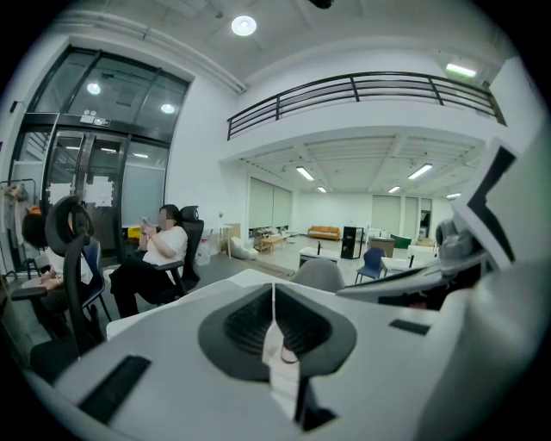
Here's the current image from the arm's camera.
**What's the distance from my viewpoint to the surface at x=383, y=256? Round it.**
180 cm

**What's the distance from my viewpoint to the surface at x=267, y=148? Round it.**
234 cm

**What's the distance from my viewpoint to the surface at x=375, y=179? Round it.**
355 cm

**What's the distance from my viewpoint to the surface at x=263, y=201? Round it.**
473 cm

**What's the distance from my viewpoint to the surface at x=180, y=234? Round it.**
106 cm

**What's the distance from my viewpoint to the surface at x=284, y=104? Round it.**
208 cm

